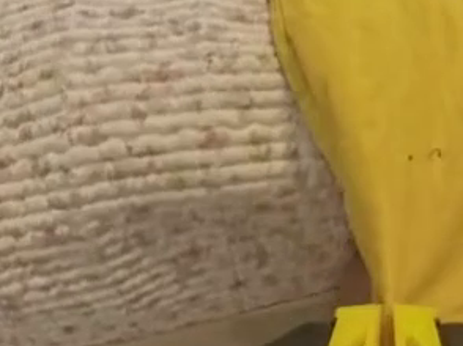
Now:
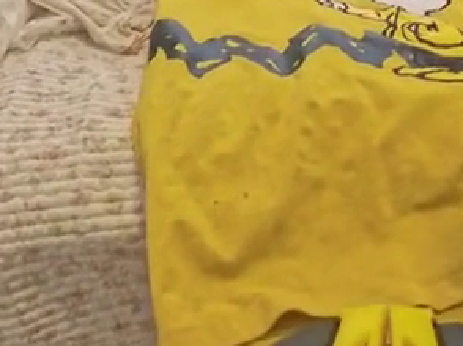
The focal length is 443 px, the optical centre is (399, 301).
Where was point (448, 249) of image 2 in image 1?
out of view
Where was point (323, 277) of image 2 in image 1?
out of view
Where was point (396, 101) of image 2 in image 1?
out of view
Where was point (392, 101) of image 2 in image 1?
out of view
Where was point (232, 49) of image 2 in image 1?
out of view
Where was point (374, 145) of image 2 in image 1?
out of view
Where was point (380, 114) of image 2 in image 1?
out of view
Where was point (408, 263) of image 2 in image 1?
out of view
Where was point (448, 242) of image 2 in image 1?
out of view
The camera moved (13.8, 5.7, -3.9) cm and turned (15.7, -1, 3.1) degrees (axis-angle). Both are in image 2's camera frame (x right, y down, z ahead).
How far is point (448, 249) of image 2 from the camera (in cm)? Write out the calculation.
Match in image 1: out of view, so can't triangulate
Depth by eye ≈ 36.0 cm
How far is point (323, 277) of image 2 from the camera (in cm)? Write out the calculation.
Match in image 1: out of view, so can't triangulate
Depth by eye ≈ 31.6 cm
